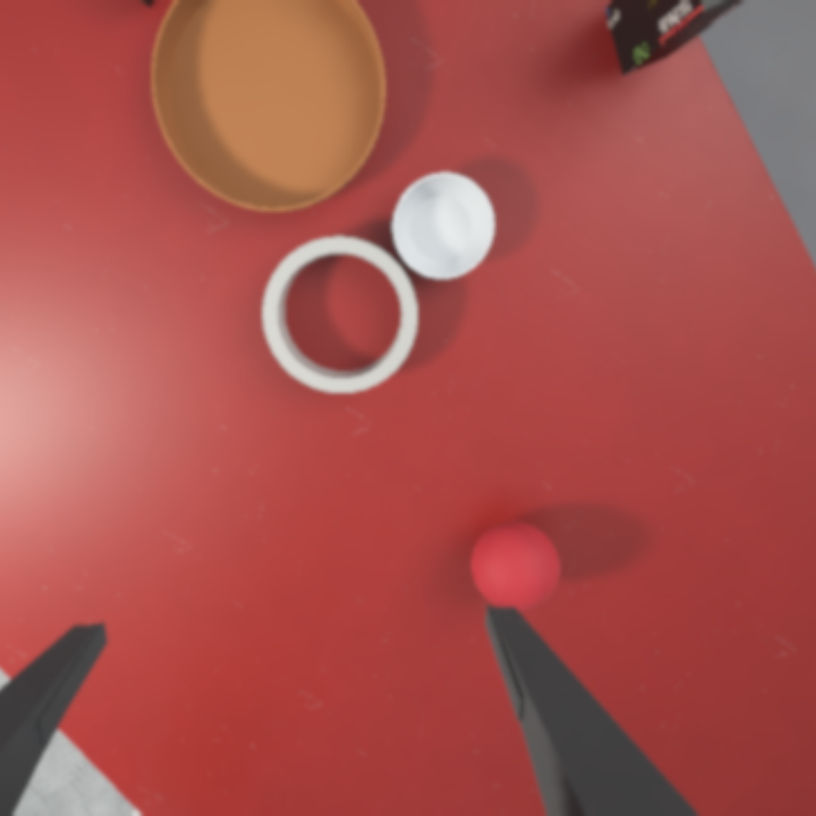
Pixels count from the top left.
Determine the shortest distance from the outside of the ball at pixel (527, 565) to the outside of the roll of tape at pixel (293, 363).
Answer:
123 millimetres.
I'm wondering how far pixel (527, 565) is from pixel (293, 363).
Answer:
190 millimetres.
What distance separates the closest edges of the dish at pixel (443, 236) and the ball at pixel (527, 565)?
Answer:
163 millimetres.
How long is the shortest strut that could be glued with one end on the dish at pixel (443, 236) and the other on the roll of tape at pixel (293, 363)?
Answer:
5 millimetres.
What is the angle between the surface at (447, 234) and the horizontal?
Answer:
0°.
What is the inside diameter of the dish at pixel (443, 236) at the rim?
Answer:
56 millimetres.
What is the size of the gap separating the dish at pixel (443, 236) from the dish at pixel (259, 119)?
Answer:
30 millimetres.
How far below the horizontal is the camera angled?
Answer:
76°.
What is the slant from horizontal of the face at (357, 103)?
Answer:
0°.
